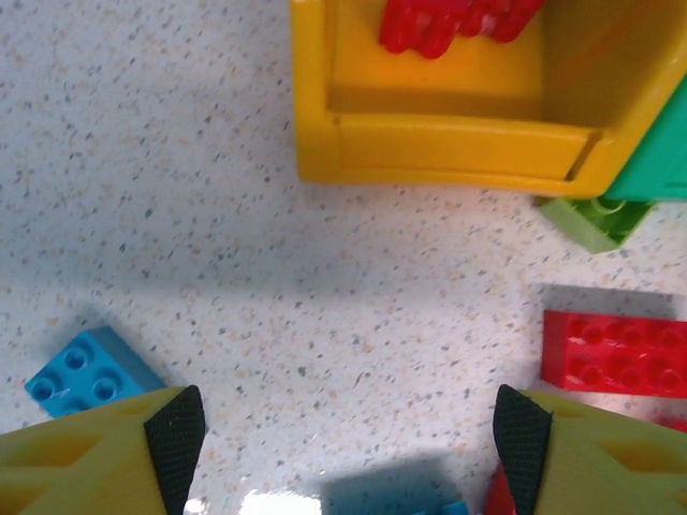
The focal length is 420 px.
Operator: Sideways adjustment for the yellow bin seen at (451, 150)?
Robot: 37 mm right.
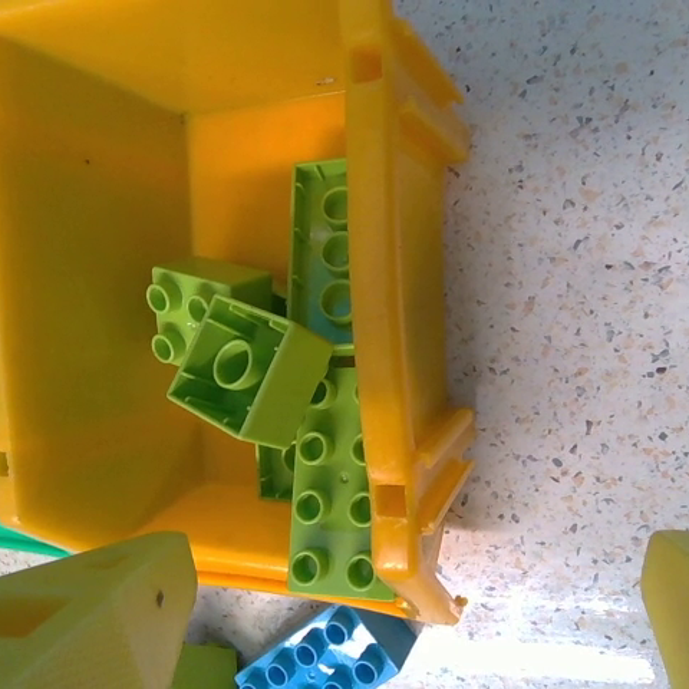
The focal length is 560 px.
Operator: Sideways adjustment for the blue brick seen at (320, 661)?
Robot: 33 mm left.
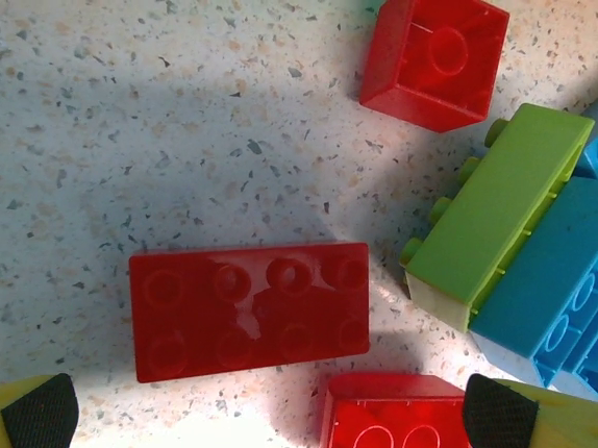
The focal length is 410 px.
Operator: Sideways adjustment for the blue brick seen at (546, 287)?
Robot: 83 mm right.
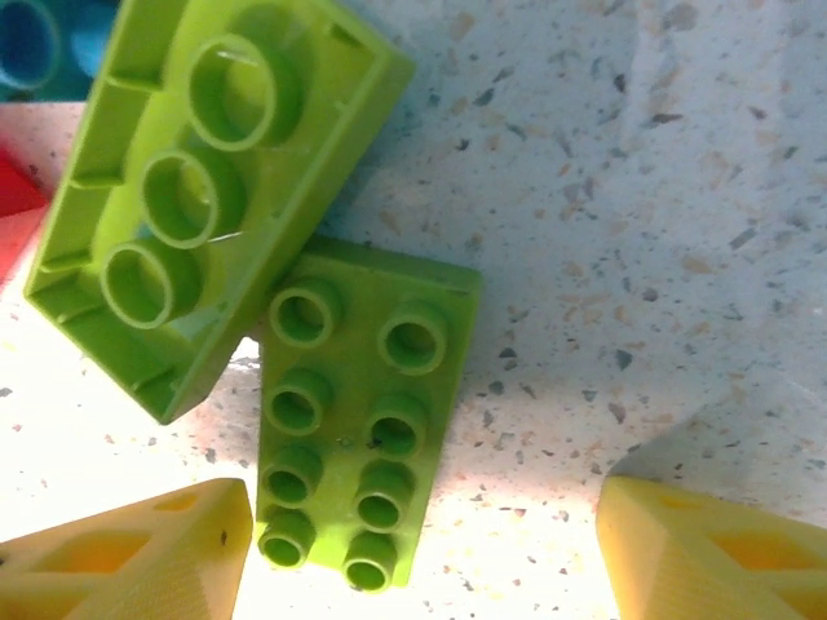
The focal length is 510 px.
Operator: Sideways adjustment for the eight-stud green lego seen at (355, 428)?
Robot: 11 mm left.
